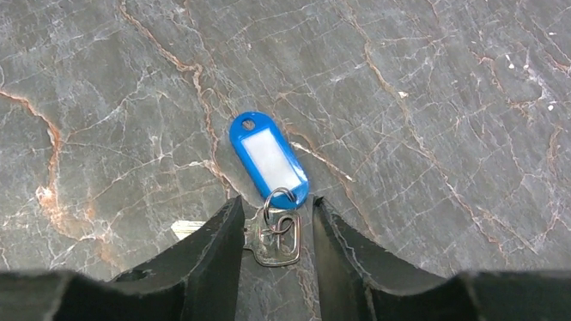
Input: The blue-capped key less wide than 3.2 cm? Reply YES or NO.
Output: YES
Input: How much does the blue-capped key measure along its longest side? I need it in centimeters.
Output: 4.8 cm
